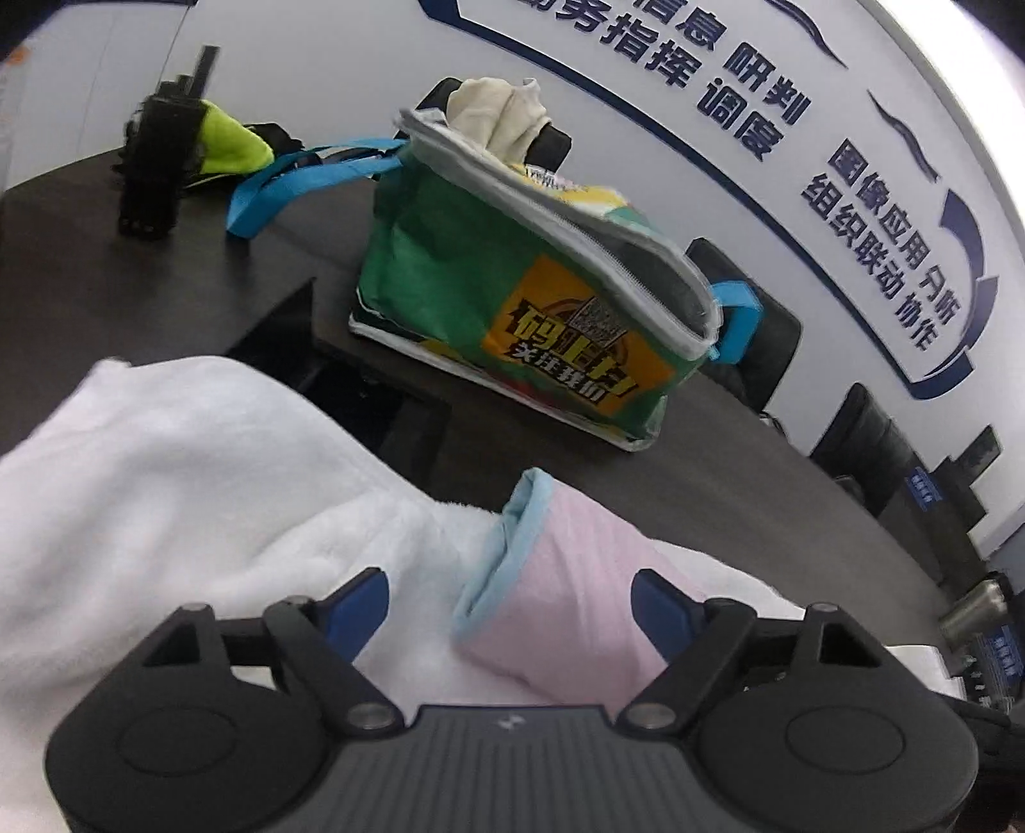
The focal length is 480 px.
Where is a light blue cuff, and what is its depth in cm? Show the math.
Pixel: (528, 521)
Edges: (463, 639), (545, 472)
Size in the image = sqrt((545 - 463)**2 + (639 - 472)**2) = 186 px
Real size ~ 7.5 cm
Distance from the camera = focal length * real size / size in the image = 480 * 7.5 / 186 = 19.4 cm
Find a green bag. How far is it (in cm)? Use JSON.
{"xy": [517, 279], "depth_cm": 29.6}
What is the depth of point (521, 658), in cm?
16.8
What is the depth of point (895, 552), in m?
0.862
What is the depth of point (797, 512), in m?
0.563
